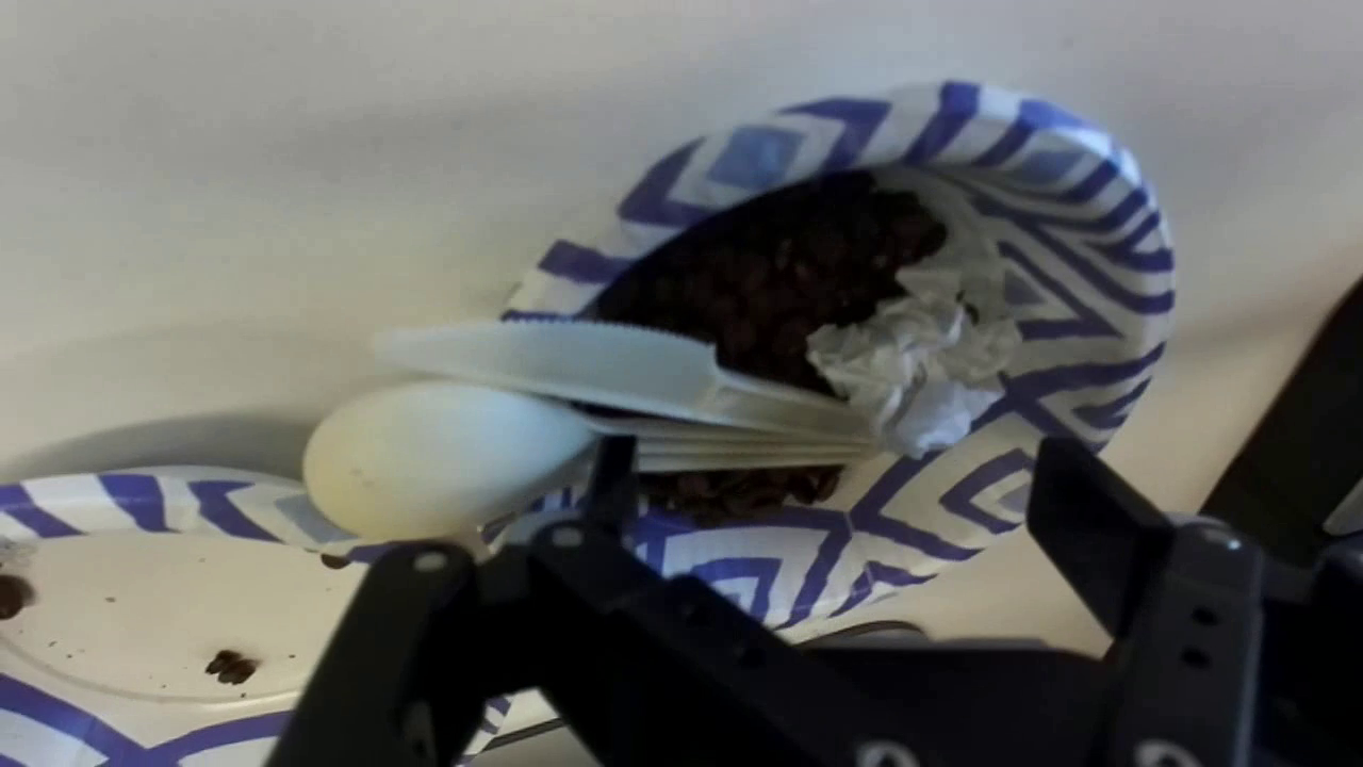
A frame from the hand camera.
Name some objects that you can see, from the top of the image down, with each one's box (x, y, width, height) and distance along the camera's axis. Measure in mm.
blue patterned paper bowl: [504, 81, 669, 545], 141 mm
crumpled white paper: [807, 254, 214, 204], 167 mm
white plastic knife: [375, 321, 496, 121], 136 mm
white plastic spoon: [303, 380, 562, 160], 135 mm
blue patterned paper plate: [0, 467, 384, 300], 203 mm
coffee bean: [0, 575, 33, 45], 182 mm
coffee bean: [217, 658, 41, 27], 219 mm

